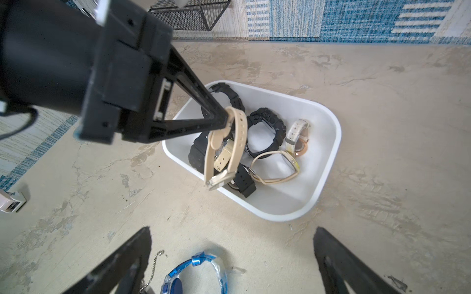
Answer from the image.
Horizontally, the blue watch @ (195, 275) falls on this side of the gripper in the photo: left
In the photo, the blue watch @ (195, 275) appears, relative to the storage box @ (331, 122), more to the left.
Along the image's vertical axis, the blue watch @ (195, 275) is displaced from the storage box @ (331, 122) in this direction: down.
